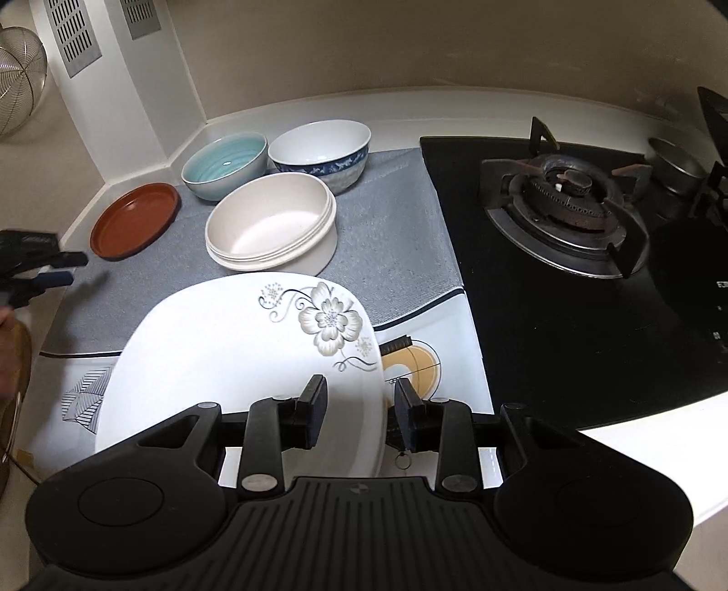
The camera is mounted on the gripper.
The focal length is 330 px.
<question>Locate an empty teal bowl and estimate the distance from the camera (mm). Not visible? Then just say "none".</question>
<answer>(x=225, y=165), 425mm</answer>
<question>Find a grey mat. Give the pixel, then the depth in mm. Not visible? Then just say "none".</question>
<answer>(x=401, y=227), 311mm</answer>
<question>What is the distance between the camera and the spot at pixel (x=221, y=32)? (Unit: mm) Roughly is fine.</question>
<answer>378</answer>
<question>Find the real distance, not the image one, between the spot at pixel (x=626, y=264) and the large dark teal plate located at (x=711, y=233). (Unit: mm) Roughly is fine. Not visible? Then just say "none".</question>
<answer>none</answer>
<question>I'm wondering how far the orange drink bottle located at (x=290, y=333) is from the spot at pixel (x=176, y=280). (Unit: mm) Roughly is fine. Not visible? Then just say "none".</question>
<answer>none</answer>
